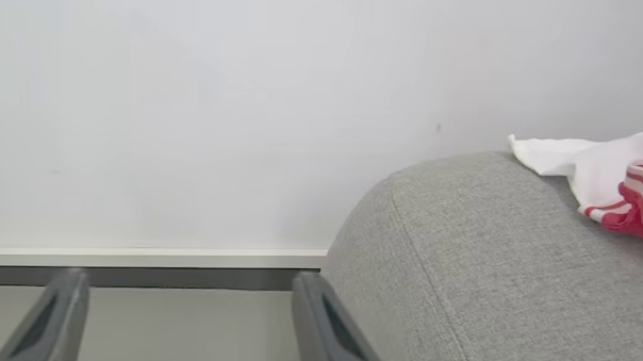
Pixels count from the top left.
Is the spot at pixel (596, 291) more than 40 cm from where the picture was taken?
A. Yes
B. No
B
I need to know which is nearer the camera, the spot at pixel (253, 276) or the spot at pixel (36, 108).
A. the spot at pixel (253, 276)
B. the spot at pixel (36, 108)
B
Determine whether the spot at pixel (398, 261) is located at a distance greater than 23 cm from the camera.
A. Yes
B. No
A
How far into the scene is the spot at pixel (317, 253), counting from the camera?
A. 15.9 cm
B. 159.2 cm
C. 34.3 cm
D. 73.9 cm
D
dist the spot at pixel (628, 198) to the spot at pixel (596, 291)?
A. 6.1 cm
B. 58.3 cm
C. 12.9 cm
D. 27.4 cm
A
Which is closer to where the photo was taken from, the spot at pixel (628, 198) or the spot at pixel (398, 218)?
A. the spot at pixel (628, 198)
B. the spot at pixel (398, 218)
A
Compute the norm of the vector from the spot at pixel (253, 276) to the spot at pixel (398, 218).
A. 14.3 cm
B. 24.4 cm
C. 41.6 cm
C
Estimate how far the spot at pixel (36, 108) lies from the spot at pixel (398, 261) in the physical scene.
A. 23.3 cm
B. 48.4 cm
B
